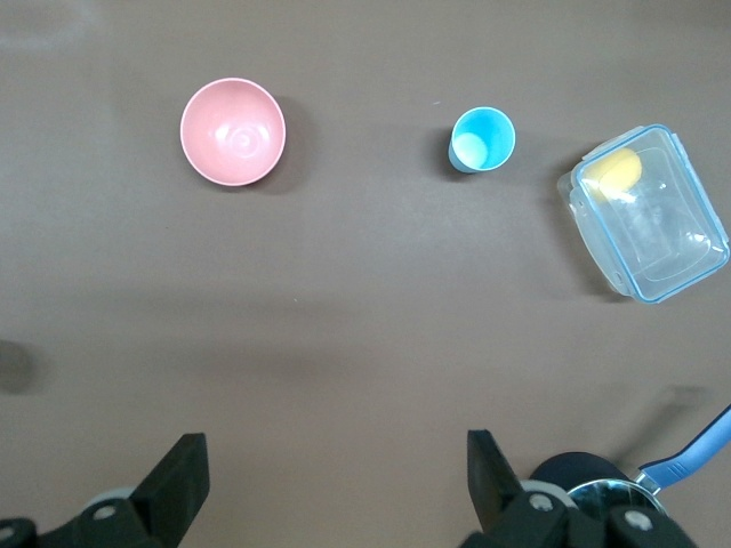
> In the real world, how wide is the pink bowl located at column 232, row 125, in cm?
Roughly 13 cm.
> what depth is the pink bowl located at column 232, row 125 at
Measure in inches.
It's about 23 in away.
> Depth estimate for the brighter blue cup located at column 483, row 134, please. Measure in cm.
Around 59 cm.
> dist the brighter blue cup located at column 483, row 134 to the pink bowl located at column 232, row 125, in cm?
The distance is about 34 cm.
